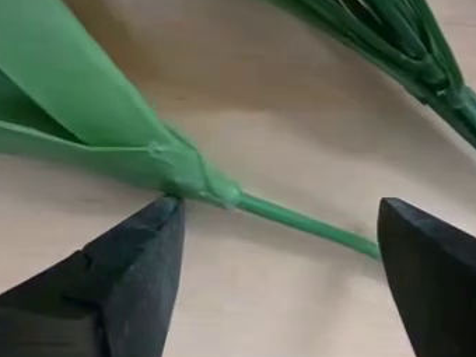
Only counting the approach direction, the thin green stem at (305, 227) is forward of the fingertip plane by 0.6 centimeters.
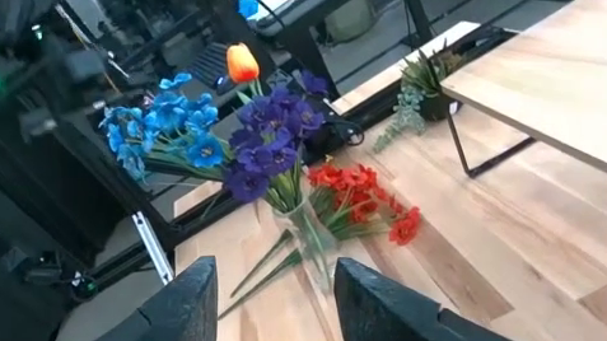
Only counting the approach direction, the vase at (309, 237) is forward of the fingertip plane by 35.8 centimeters.
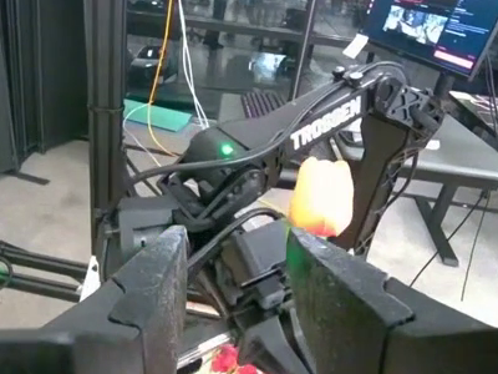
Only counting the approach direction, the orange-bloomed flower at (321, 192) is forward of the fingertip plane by 12.0 centimeters.
